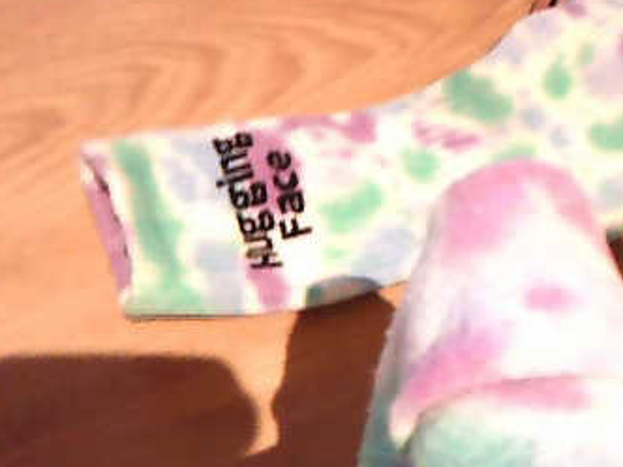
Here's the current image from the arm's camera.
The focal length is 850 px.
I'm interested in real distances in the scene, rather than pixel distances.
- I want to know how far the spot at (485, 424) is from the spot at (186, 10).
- Around 27.3 cm.
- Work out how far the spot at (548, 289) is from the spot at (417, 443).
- Around 2.9 cm.
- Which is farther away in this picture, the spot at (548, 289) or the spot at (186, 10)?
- The spot at (186, 10).
